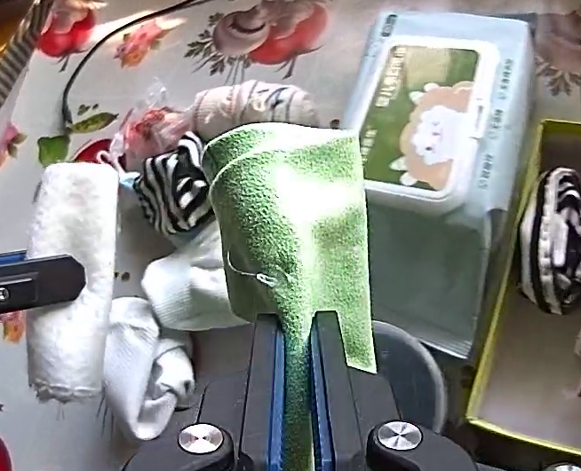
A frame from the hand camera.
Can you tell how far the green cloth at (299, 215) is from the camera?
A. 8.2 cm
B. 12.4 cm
B. 12.4 cm
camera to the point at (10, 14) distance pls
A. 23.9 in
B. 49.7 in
A. 23.9 in
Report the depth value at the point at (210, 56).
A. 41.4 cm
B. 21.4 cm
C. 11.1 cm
A. 41.4 cm
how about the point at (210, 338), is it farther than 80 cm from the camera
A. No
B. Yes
A. No
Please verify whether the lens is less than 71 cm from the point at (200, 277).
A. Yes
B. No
A. Yes
